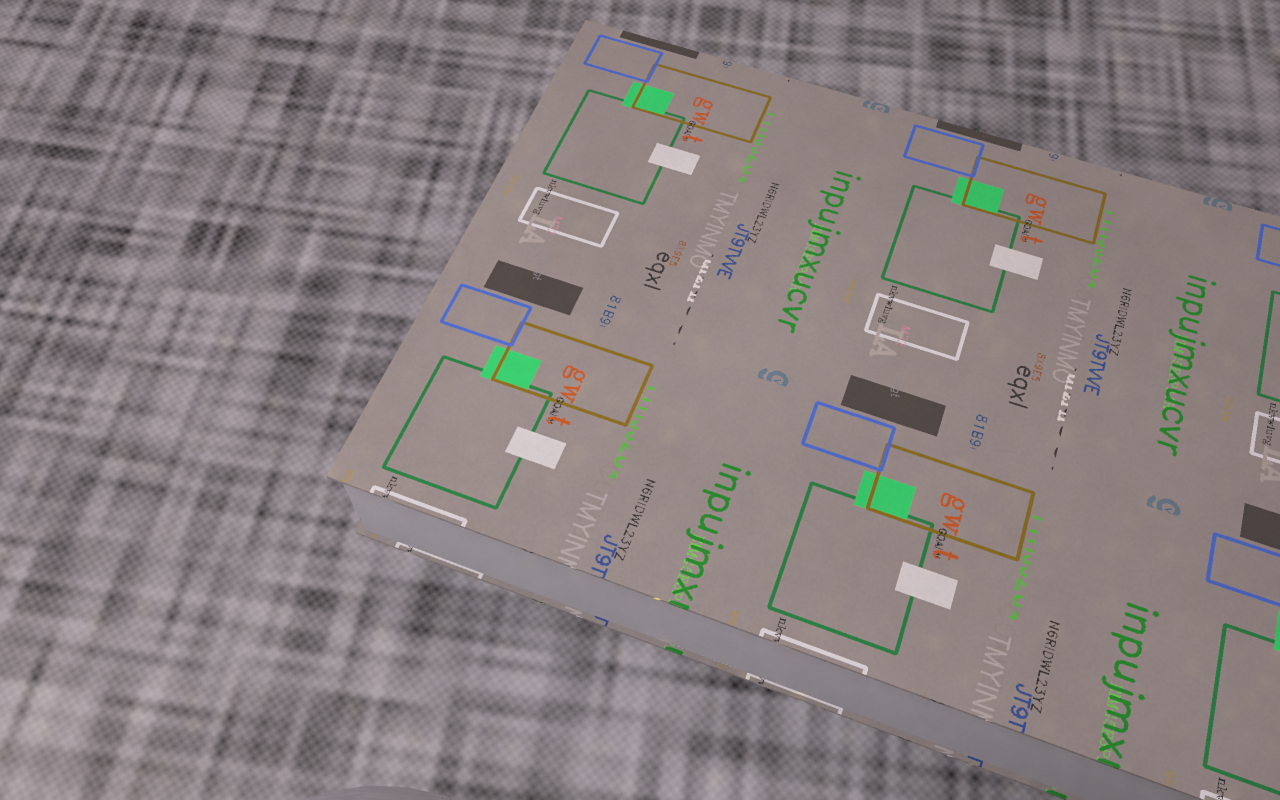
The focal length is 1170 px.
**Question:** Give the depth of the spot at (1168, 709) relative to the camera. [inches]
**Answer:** 9.4 in.

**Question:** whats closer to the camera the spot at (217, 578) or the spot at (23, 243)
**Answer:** The spot at (217, 578).

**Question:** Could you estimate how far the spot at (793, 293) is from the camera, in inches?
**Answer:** 11.3 in.

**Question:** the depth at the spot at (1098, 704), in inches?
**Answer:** 9.4 in.

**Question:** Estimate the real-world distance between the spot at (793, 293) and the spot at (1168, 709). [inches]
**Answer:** 4.9 in.

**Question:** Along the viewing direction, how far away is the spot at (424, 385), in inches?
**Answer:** 10.8 in.

